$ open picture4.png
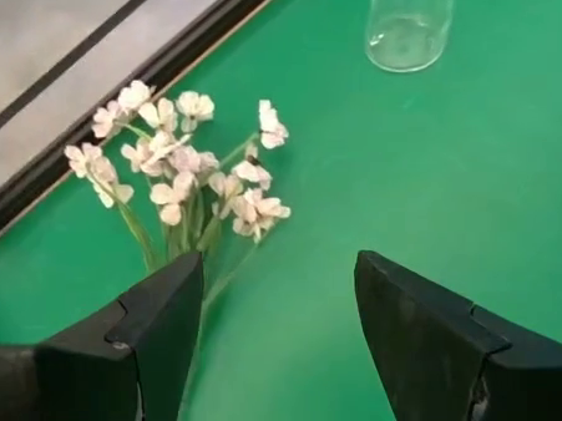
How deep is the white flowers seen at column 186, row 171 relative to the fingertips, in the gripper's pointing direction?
around 19.0 centimeters
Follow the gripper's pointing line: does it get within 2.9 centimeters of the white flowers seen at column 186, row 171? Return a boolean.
false
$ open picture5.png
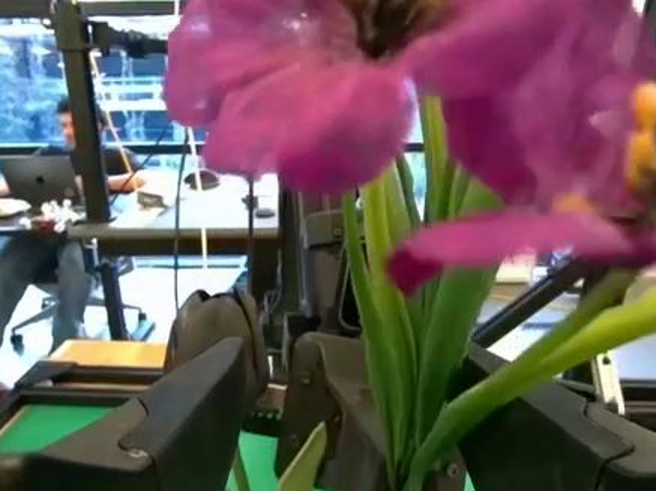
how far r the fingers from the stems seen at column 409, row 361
around 1.3 centimeters
